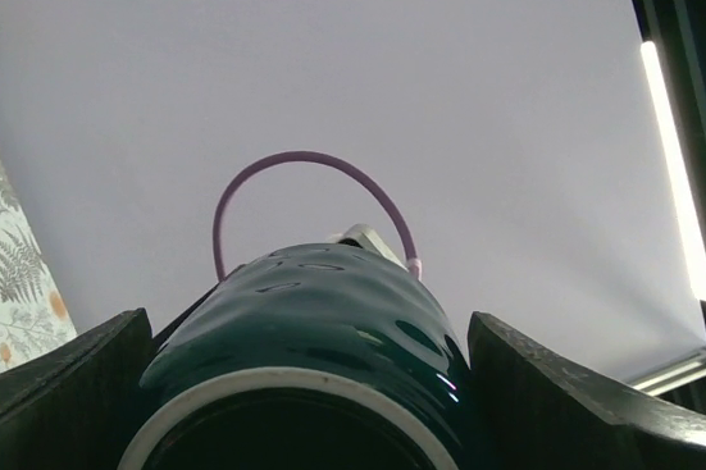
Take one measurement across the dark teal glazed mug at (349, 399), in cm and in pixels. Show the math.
True span: about 6.4 cm
Edge pixels: (133, 399), (476, 399)
Span in pixels = 476 - 133 = 343 px
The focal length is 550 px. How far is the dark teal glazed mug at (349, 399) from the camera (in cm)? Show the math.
Depth = focal length * true span / span in pixels = 550 * 6.4 / 343 = 10.3 cm
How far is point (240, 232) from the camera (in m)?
0.816
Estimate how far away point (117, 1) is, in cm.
76.1
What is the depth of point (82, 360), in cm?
10.3
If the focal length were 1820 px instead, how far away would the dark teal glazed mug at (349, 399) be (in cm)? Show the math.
Depth = focal length * true span / span in pixels = 1820 * 6.4 / 343 = 34.0 cm
